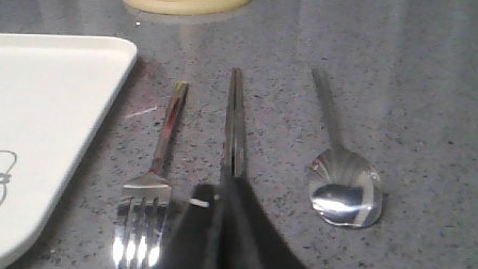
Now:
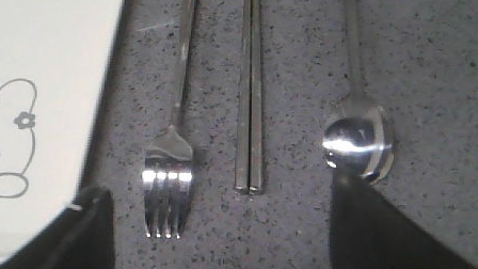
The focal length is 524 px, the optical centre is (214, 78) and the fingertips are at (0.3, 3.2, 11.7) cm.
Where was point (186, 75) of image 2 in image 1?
[169, 147]
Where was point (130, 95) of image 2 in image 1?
[111, 163]
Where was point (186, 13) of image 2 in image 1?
[172, 108]
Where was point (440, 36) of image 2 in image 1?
[414, 125]
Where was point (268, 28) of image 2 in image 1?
[250, 119]
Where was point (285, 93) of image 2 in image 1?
[268, 161]
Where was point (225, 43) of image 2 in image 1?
[209, 129]
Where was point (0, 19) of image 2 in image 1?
out of view
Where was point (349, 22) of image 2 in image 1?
[326, 112]
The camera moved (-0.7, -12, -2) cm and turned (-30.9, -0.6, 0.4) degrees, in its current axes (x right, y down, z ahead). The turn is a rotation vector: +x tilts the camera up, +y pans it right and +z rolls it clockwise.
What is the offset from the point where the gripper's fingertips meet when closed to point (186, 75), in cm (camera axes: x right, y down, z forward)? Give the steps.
In image 1: (169, 147)
Lens distortion: small
With the camera's turn undone = (169, 147) rotated by (30.9, 0.6, -0.4) degrees = (171, -148)
Parallax in y = -148 - 75 = -223 px
Pixels from centre = -148 - 78 = -226 px
Depth = (focal length × move down - pixels from centre × move ahead) / parallax = (524 × (-12) - (-226) × (-2)) / (-223) = (-6288 - 452) / (-223) = -6740 / (-223) = 30.2 cm
Right of the camera = (x - centre x) × depth / focal length = (186 - 214) × 30.2 / 524 = -1.6 cm
Down from the camera = (y - centre y) × depth / focal length = (75 - 78) × 30.2 / 524 = -0.2 cm
Offset = (right, down, depth) - fingertips = (-1.6, -0.2, 30.2) - (0.3, 3.2, 11.7) = (-1.9, -3.4, 18.5) cm
Between the fingers? no
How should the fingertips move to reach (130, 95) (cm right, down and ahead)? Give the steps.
In image 1: (111, 163)
Lens distortion: small
With the camera's turn undone = (111, 163) rotated by (30.9, 0.6, -0.4) degrees = (110, -129)
Parallax in y = -129 - 95 = -224 px
Pixels from centre = -129 - 78 = -207 px
Depth = (focal length × move down - pixels from centre × move ahead) / parallax = (524 × (-12) - (-207) × (-2)) / (-224) = (-6288 - 414) / (-224) = -6702 / (-224) = 29.9 cm
Right of the camera = (x - centre x) × depth / focal length = (130 - 214) × 29.9 / 524 = -4.8 cm
Down from the camera = (y - centre y) × depth / focal length = (95 - 78) × 29.9 / 524 = 1.0 cm
Offset = (right, down, depth) - fingertips = (-4.8, 1.0, 29.9) - (0.3, 3.2, 11.7) = (-5.1, -2.2, 18.2) cm
Between the fingers? no
